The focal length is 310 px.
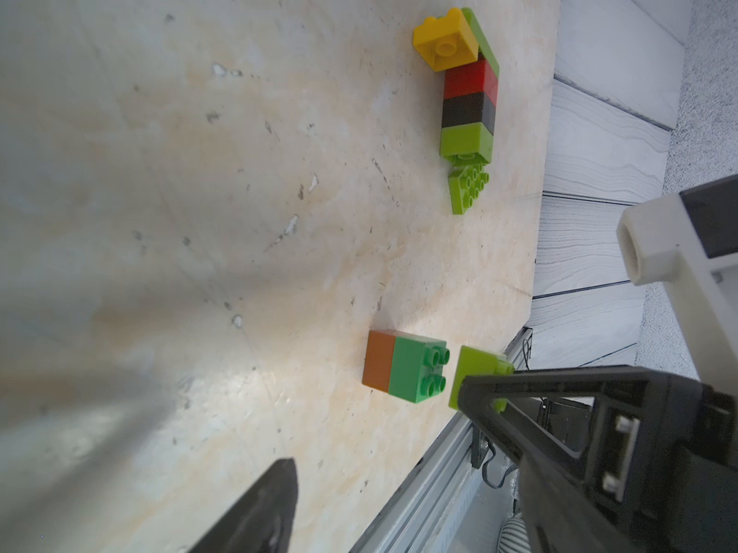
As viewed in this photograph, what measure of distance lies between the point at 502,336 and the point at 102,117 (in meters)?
0.492

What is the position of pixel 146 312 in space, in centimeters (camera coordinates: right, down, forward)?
(-6.4, 1.0, 9.7)

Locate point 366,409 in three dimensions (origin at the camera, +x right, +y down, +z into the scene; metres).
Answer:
(-0.001, 0.079, 0.192)

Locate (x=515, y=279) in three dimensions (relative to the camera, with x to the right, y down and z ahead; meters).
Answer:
(0.256, 0.005, 0.511)

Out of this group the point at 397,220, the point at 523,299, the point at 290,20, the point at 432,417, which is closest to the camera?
the point at 290,20

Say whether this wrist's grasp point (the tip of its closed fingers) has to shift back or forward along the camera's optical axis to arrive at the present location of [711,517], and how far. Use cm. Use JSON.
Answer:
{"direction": "back", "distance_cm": 1.7}

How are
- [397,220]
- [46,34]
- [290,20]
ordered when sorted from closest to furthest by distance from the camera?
[46,34]
[290,20]
[397,220]

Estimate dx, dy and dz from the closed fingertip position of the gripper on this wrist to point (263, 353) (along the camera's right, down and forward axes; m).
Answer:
(-0.053, -0.025, 0.038)

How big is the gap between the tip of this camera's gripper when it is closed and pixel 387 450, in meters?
0.141

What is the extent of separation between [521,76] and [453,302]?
316 mm

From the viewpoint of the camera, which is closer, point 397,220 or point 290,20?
point 290,20

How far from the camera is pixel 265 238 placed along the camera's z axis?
12.7cm

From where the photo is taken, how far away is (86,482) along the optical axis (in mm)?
89

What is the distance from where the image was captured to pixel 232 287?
11.8 cm

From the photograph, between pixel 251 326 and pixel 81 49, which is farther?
pixel 251 326

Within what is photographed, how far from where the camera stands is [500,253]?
410mm

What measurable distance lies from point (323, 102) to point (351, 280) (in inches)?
3.12

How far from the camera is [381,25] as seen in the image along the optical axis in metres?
0.170

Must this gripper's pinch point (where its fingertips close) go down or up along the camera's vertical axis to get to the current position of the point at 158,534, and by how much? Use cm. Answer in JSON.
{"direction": "down", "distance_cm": 2.3}

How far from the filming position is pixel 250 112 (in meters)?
0.118

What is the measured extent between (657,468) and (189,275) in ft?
0.524

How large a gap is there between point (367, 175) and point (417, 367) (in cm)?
10.2

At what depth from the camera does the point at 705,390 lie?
87 millimetres

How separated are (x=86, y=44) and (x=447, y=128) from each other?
0.200m

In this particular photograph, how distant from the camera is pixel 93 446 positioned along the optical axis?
0.090m

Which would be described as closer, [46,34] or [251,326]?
[46,34]

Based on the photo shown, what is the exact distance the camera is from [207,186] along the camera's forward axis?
108 mm
